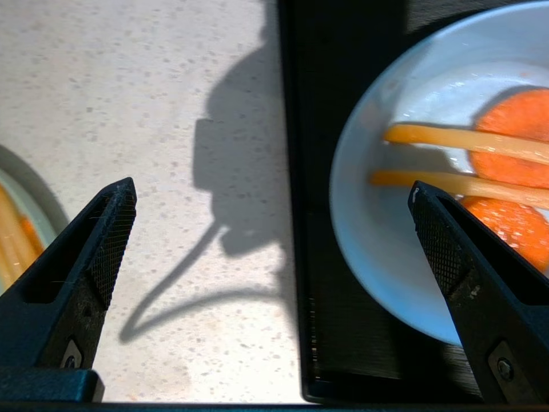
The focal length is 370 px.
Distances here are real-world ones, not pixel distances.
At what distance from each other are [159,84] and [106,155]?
58mm

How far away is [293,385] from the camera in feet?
0.768

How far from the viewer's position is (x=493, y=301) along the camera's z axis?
3.25 inches

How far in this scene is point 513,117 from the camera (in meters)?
0.157

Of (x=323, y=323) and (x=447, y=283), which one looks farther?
(x=323, y=323)

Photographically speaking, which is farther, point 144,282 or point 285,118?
point 144,282

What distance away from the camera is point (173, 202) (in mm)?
225

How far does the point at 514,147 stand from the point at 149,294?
21.7 cm

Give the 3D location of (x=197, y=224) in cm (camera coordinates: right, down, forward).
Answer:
(-4.8, 1.1, 22.5)

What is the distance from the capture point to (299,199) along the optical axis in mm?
196

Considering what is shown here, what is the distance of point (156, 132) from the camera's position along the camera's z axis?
0.714 feet

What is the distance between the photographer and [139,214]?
0.232 m

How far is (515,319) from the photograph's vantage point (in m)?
0.076

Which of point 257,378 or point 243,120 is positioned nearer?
point 243,120

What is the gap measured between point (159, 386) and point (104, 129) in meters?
0.183

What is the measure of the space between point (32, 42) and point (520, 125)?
269 millimetres

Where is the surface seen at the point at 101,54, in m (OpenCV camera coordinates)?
(-0.104, -0.091, 0.215)

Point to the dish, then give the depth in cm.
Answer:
(378, 240), 17.7 cm
